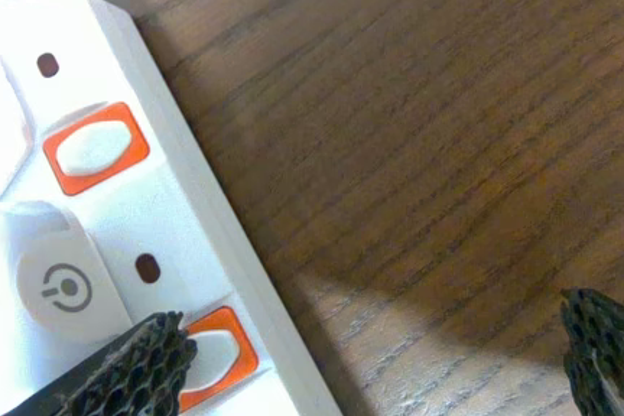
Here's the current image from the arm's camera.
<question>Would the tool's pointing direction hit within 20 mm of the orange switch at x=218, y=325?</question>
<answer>No</answer>
